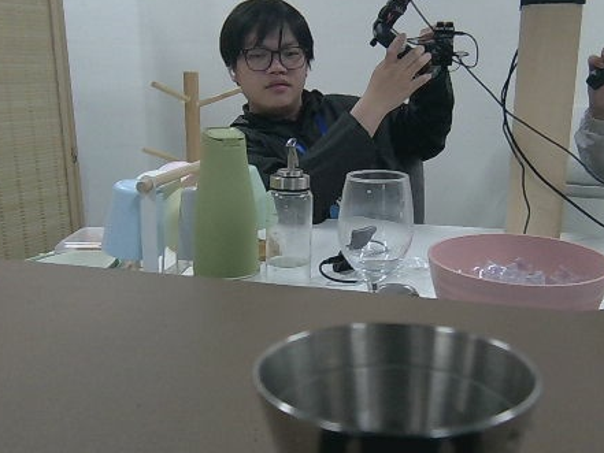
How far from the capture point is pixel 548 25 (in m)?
1.01

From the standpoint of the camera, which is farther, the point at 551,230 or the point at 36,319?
the point at 551,230

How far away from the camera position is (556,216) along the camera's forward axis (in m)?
1.07

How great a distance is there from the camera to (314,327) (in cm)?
49.5

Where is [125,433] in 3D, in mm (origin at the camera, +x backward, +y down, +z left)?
(-360, 116, 99)

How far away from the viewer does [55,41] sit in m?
1.81

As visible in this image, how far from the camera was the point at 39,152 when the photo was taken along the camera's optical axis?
179.2 centimetres

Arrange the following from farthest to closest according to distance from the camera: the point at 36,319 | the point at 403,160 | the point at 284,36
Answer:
the point at 403,160 → the point at 284,36 → the point at 36,319

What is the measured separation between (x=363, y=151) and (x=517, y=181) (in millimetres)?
293

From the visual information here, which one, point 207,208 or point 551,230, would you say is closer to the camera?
point 207,208

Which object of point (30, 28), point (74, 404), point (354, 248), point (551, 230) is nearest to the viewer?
point (74, 404)

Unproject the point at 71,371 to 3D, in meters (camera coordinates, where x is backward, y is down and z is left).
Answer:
(-0.432, 0.097, 0.154)

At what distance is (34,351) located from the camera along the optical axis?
0.46 metres

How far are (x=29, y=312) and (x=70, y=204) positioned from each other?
1457mm

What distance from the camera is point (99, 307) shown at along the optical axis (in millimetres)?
544

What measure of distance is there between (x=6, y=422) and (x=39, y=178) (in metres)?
1.55

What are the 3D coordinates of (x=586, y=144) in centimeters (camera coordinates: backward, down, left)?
(-124.3, -16.3, -56.6)

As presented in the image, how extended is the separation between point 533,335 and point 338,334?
270 mm

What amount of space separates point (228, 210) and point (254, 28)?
752mm

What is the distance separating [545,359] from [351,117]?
842 millimetres

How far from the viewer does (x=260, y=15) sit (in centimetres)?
129.9

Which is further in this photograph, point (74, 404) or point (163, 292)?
point (163, 292)

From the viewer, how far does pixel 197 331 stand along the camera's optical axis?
49.1cm
